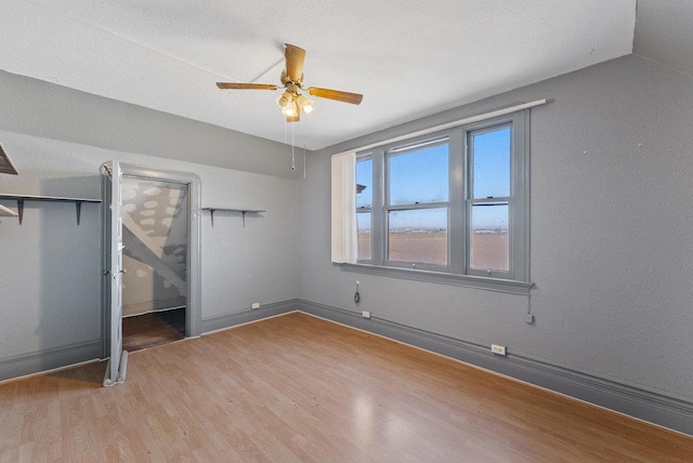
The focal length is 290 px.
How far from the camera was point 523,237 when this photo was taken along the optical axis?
8.41ft

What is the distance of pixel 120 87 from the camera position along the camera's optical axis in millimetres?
2479

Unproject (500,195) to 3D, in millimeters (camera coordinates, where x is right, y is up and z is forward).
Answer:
(1453, 342, 2752)

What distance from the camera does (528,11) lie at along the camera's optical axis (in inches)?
64.9

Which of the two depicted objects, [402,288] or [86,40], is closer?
[86,40]

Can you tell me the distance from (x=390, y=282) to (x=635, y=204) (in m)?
2.26

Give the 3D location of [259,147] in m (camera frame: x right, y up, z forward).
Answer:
(-1.18, 1.14, 3.97)

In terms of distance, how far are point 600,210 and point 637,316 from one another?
778 mm

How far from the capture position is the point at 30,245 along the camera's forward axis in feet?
8.88

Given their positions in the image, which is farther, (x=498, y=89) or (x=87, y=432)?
(x=498, y=89)

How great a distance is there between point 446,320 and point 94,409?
3.05 metres

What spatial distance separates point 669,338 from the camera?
194 centimetres

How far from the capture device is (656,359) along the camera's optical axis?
1.98m

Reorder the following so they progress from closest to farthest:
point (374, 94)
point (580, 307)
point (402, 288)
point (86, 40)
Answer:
point (86, 40) < point (580, 307) < point (374, 94) < point (402, 288)

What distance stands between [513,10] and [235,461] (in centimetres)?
302

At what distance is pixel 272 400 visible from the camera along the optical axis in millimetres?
2283

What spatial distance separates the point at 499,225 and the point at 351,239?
180cm

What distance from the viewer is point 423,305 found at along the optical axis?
3217 millimetres

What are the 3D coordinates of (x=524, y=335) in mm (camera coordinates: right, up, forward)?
(1545, -906, 2535)

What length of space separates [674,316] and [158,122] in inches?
183

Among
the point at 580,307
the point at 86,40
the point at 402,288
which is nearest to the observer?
the point at 86,40

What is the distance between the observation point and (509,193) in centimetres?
269
